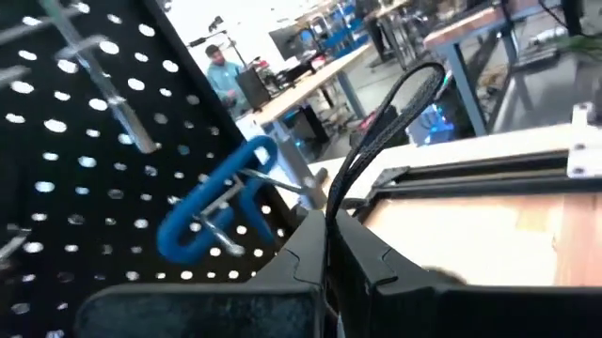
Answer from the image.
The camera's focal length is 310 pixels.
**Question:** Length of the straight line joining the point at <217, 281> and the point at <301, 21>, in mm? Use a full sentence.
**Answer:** A straight line from the point at <217, 281> to the point at <301, 21> would be 5131 millimetres long.

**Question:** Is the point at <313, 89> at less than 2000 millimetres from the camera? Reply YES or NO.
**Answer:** NO

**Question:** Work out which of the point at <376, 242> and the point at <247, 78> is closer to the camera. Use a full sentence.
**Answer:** Of the point at <376, 242> and the point at <247, 78>, the lower depth value goes to the point at <376, 242>.

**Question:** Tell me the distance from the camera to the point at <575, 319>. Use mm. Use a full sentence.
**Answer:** The point at <575, 319> sits 36 millimetres from the camera.

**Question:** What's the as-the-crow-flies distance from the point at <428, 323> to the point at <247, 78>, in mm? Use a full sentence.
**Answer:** distance from the point at <428, 323> to the point at <247, 78> is roughly 4098 millimetres

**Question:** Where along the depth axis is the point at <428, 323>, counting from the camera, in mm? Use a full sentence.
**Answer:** The distance from the camera to the point at <428, 323> is 40 millimetres.

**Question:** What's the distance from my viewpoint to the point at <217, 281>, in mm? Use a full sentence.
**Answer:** Measured from the camera, the point at <217, 281> is 231 millimetres away.

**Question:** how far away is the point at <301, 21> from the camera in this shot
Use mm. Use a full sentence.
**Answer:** The estimated depth of the point at <301, 21> from the camera is 4742 millimetres.

